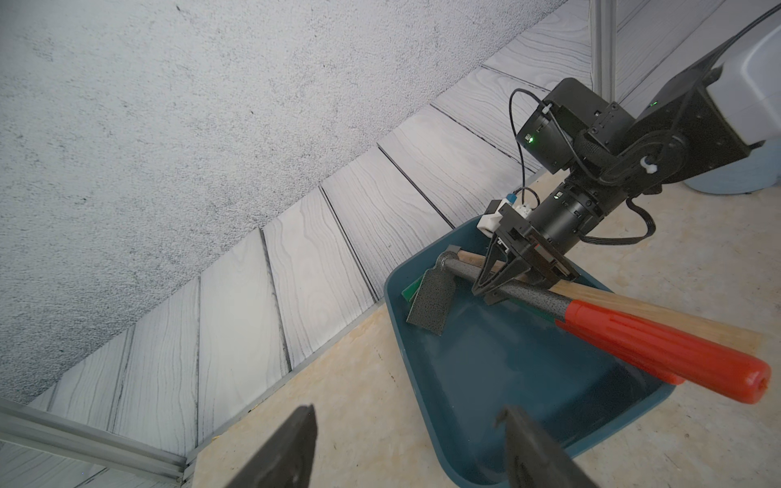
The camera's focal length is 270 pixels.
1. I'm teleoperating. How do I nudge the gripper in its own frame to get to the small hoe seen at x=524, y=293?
5.3 in right / 3.1 in down / 7.4 in forward.
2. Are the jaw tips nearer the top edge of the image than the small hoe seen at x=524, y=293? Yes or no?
No.
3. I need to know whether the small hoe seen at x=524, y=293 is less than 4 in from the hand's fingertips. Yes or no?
No.
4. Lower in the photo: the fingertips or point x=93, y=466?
Point x=93, y=466.
